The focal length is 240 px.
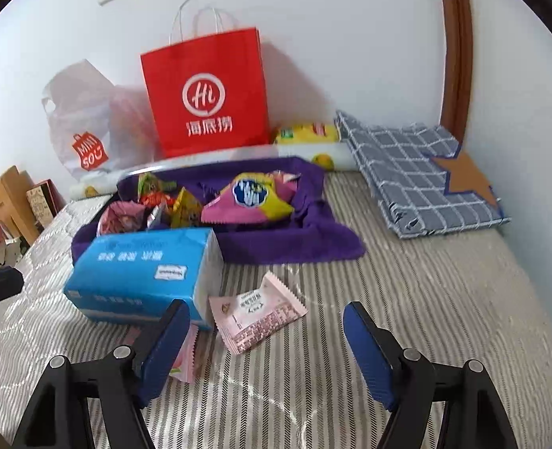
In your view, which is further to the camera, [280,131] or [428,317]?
[280,131]

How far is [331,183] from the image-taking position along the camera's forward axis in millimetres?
402

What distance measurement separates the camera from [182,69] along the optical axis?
0.36 metres

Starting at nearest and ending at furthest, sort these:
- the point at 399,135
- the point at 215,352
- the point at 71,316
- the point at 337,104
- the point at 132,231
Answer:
1. the point at 215,352
2. the point at 71,316
3. the point at 132,231
4. the point at 399,135
5. the point at 337,104

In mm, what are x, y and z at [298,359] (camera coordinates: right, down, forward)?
(19, 109, 175)

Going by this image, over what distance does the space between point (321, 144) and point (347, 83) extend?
19.8 centimetres

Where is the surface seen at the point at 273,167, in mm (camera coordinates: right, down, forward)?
(-4, -97, 407)

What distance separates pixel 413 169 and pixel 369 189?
92mm

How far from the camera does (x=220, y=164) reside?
0.41 m

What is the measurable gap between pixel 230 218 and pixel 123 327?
0.550 ft

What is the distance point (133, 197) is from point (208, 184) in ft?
0.49

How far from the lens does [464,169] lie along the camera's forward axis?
34.9 centimetres

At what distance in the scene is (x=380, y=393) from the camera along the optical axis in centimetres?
6.2

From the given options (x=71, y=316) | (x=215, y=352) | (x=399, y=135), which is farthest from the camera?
(x=399, y=135)

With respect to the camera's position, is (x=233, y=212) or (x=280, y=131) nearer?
(x=233, y=212)

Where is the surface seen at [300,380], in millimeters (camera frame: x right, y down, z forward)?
(20, 120, 160)

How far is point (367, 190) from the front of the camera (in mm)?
381

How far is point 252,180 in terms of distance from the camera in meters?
0.28

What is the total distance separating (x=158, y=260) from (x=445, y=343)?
0.27 meters

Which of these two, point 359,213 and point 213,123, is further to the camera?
point 213,123

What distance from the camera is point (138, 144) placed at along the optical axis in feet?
1.47

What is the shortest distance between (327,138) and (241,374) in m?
0.45

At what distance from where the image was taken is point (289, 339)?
191mm
